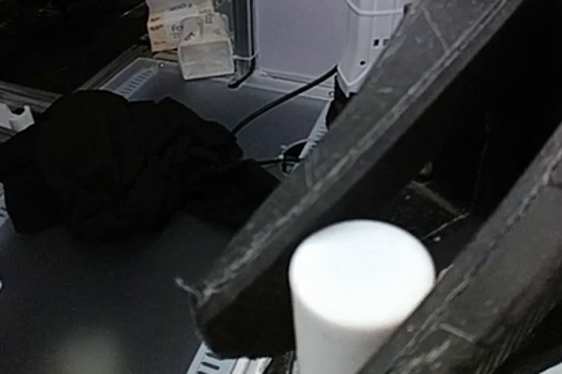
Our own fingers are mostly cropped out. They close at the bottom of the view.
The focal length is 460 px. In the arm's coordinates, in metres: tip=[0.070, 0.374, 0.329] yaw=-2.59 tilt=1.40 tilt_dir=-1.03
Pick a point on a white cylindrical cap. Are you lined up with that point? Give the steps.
White cylindrical cap: at (362, 276)
Going straight down, the gripper lands at: (353, 367)
Gap right in the picture ≈ -0.005 m
Gap up in the picture ≈ -0.018 m (as if seen from straight overhead; perspective puts the point's pixel above the landing spot)
Picture right, in the arm's axes = (cos(yaw), sin(yaw)) = (cos(-2.59), sin(-2.59)) = (-0.852, -0.524)
Picture up, in the arm's axes = (-sin(yaw), cos(yaw)) = (0.524, -0.852)
Move = gap right × picture right + gap up × picture up = -0.005 × (-0.852, -0.524) + (-0.018) × (0.524, -0.852) = (-0.005, 0.018) m
Goal = tip + move = (0.070, 0.374) + (-0.005, 0.018) = (0.065, 0.392) m
Distance to move = √((-0.005)² + 0.018²) = 0.019 m
Lined up (within 0.02 m)? 0.019 < 0.02, so yes
